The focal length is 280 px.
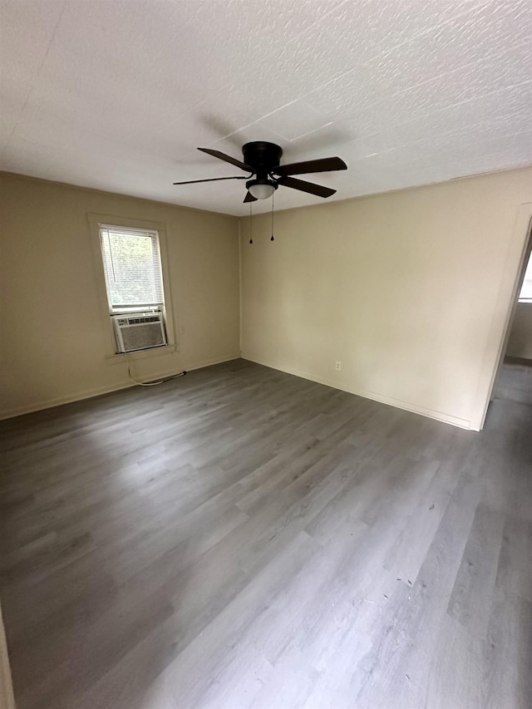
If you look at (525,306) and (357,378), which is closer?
(357,378)

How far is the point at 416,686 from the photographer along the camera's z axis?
109 cm

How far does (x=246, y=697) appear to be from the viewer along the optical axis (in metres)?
1.05

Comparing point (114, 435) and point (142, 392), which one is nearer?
point (114, 435)

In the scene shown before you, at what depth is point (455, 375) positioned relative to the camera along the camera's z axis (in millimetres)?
2902

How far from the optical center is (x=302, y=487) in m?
2.09

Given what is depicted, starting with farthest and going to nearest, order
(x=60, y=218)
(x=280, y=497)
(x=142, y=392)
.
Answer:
(x=142, y=392), (x=60, y=218), (x=280, y=497)

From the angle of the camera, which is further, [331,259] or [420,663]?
[331,259]

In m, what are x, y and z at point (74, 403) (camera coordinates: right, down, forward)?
(-2.29, 0.59, 3.37)

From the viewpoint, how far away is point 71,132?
184 centimetres

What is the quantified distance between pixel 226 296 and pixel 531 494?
4.30 metres

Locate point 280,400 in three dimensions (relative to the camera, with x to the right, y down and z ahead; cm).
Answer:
(18, 57, 350)

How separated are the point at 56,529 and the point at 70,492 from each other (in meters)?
0.31

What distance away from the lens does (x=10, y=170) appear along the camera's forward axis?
257cm

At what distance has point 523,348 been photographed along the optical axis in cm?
494

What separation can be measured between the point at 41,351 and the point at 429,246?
4281 millimetres

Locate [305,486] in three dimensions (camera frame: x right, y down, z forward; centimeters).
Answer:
(29, 99, 210)

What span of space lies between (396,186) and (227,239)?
8.60 ft

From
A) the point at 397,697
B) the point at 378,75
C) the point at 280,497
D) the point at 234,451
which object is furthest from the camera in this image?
the point at 234,451

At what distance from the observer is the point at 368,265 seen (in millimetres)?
3336

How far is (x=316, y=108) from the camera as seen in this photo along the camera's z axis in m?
1.53

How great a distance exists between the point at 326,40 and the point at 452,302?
2.46 meters

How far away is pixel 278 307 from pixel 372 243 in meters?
1.66
